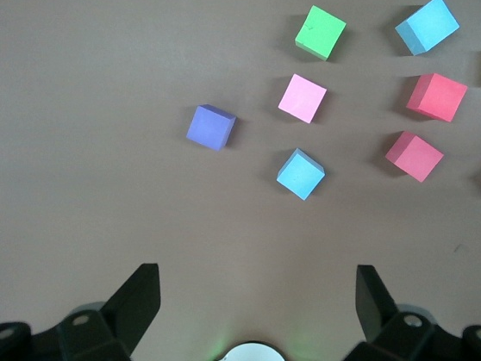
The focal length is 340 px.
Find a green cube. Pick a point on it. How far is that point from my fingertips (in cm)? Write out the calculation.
Where the fingertips would meet: pixel (257, 284), depth ≈ 16.4 cm
Green cube: pixel (320, 32), depth ≈ 52.7 cm
Forward = object depth − fingertip depth = 52.7 − 16.4 = 36.3 cm
Right of the fingertips ≈ 7.6 cm
Down from the fingertips ≈ -26.1 cm
Distance = √(forward² + right² + down²) = √(36.3² + 7.6² + (-26.1)²) = 45.4 cm
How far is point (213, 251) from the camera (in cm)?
67.6
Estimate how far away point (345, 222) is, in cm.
65.0
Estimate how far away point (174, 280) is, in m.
0.693
